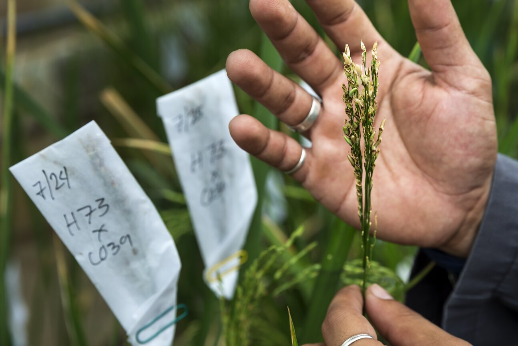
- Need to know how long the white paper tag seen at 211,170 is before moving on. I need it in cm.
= 16.0
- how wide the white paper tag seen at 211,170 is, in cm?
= 5.3
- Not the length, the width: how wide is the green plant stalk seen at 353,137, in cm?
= 1.9
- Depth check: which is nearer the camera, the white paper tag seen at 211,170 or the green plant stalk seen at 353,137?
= green plant stalk
